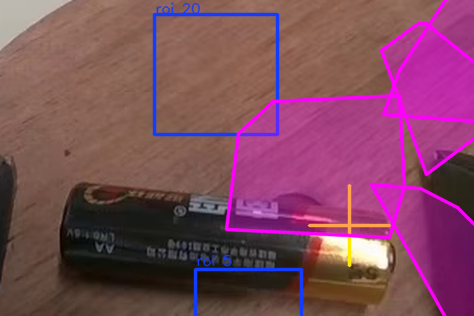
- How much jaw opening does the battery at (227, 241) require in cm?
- Probably around 1.3 centimetres.
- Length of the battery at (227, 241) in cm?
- Roughly 4.8 centimetres.
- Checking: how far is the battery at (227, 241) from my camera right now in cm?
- I'd say 8.7 centimetres.
